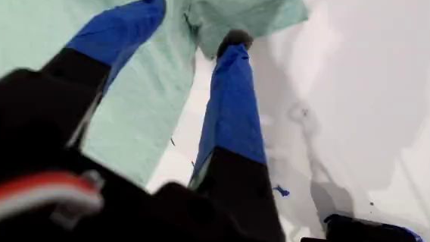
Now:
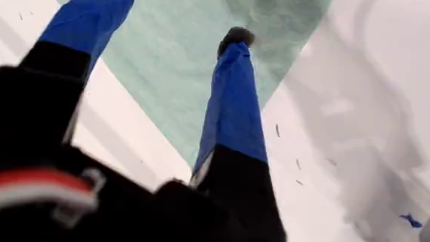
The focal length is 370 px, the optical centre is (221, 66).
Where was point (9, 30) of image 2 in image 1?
out of view
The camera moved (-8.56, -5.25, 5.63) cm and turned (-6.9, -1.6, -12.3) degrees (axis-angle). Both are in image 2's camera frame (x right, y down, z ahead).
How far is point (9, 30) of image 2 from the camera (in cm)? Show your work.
Match in image 1: out of view, so can't triangulate
Depth ~ 39.8 cm
